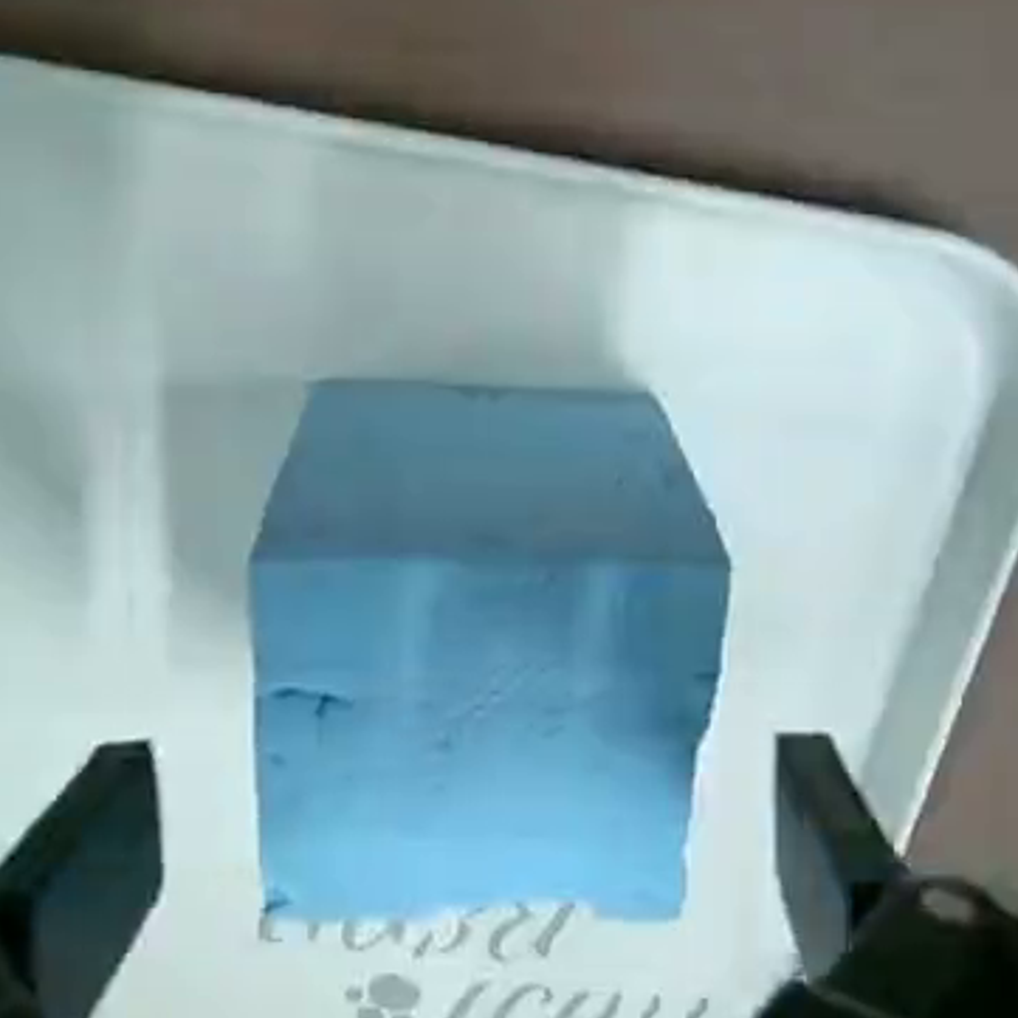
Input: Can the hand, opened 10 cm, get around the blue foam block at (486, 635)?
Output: Yep
